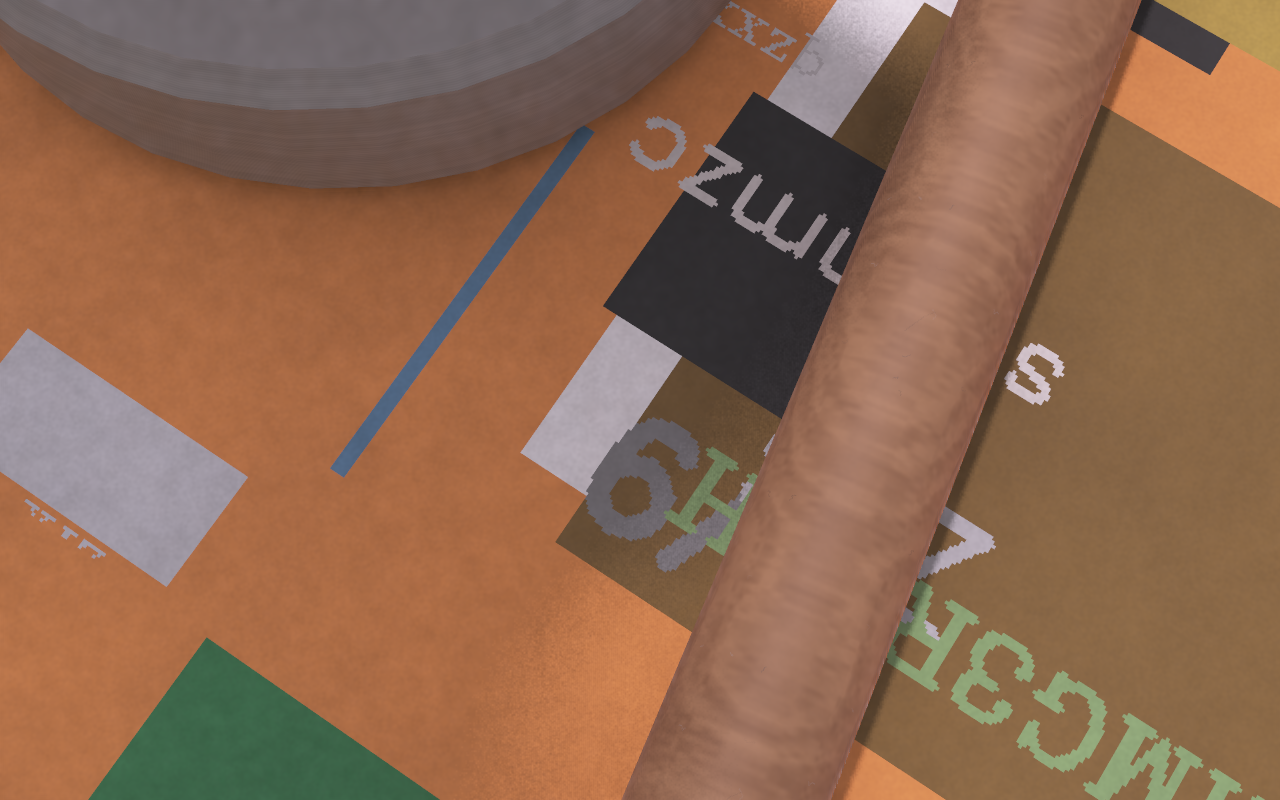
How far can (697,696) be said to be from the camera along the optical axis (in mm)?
207

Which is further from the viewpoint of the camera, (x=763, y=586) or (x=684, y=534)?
(x=684, y=534)

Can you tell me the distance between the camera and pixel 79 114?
0.248 meters

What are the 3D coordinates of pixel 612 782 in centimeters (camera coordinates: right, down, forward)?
(-0.4, 5.3, 22.6)

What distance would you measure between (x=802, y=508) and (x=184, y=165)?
4.34 inches

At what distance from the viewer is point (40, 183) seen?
0.249 m

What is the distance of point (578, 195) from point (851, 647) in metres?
0.083

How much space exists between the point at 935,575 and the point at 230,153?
11.8 centimetres

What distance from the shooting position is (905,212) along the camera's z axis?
223 millimetres

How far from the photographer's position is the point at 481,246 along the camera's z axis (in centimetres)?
24.7

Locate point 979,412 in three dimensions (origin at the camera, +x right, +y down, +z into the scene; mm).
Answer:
(47, 2, 224)

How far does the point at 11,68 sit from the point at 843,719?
16.1 cm

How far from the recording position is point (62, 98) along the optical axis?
0.246 metres

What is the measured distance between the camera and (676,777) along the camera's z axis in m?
0.203

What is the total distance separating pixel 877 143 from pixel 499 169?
0.190ft

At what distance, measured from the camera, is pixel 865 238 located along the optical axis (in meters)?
0.228

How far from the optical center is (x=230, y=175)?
0.244m

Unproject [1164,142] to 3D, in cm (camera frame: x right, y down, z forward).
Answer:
(8.0, -4.0, 25.1)

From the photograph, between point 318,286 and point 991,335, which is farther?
point 318,286
